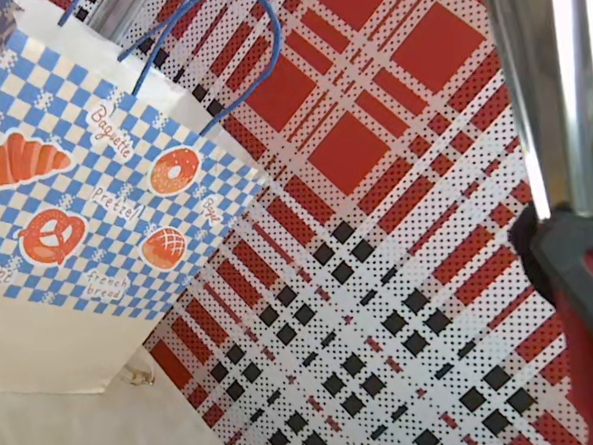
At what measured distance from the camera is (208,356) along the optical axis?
0.774 meters

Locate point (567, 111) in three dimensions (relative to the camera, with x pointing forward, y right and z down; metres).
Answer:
(0.227, 0.086, -0.034)

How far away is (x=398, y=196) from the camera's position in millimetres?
723

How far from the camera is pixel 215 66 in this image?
77.7 centimetres

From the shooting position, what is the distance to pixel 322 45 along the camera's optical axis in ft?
2.445

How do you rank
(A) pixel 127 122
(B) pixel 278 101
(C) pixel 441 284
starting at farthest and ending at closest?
(B) pixel 278 101 → (C) pixel 441 284 → (A) pixel 127 122

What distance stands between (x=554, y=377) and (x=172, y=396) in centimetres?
40.8

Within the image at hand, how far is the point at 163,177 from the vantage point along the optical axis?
456 millimetres

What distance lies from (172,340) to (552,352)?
43.8 cm

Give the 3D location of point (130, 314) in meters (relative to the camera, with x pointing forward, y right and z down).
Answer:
(0.531, -0.157, 0.081)

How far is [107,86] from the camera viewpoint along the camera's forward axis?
14.61 inches

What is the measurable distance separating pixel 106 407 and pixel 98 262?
190mm

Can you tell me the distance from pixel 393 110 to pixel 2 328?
19.26 inches

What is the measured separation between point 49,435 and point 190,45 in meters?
0.504

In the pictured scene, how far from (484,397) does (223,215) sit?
36.1 cm

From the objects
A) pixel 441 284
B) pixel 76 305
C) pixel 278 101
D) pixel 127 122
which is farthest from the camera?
pixel 278 101

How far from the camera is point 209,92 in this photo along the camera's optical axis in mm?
778

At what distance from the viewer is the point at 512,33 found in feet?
0.737

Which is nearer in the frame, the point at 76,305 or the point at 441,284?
the point at 76,305

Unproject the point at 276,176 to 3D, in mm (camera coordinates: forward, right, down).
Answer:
(756, -32, -53)

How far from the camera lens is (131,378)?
0.643m

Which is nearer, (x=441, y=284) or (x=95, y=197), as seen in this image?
(x=95, y=197)

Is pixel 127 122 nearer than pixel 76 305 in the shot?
Yes
